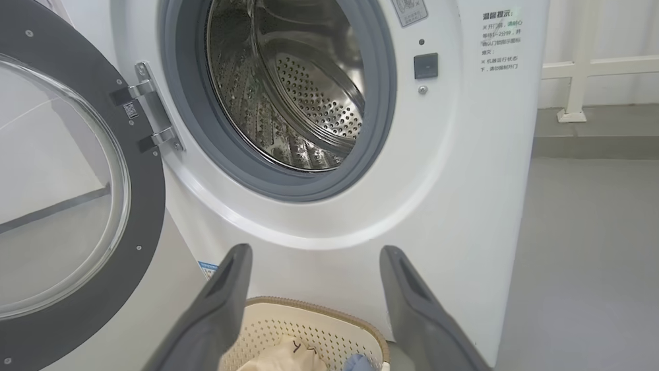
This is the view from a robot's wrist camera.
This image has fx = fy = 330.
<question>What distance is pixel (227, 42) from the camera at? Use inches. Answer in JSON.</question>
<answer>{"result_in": 22}</answer>
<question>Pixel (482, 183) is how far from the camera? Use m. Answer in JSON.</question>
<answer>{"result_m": 0.34}</answer>
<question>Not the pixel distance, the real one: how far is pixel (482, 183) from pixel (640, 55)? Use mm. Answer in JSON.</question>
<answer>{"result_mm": 916}</answer>
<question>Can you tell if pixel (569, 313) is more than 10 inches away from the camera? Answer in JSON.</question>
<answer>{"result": true}</answer>
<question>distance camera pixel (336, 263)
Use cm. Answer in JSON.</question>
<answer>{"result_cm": 48}</answer>
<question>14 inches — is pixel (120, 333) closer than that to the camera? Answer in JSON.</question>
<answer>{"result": false}</answer>
